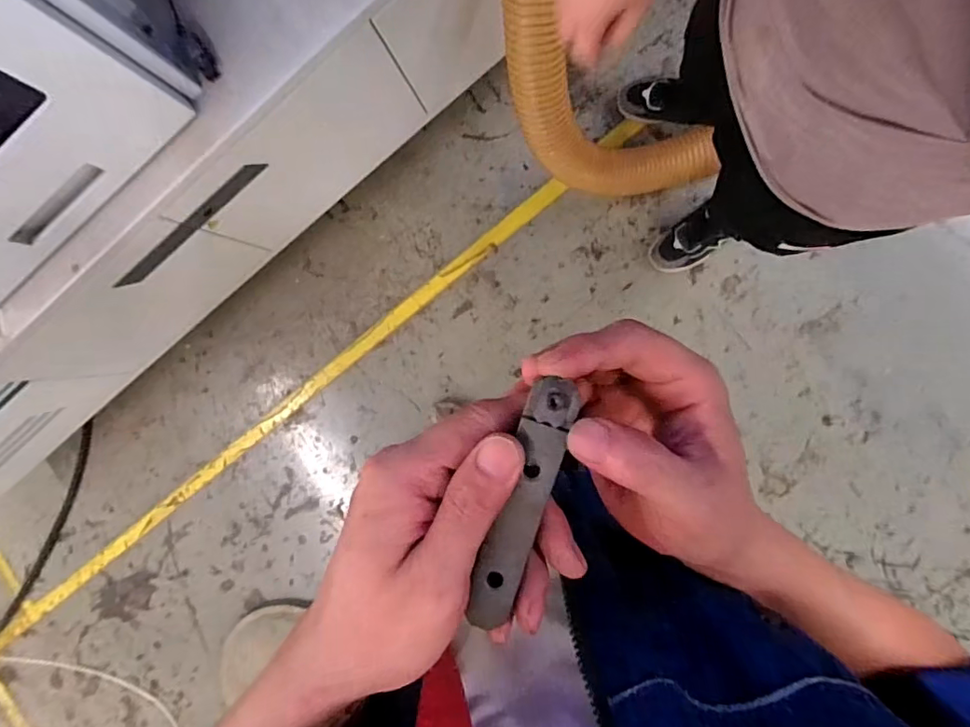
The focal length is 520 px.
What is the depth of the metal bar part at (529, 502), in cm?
20.7
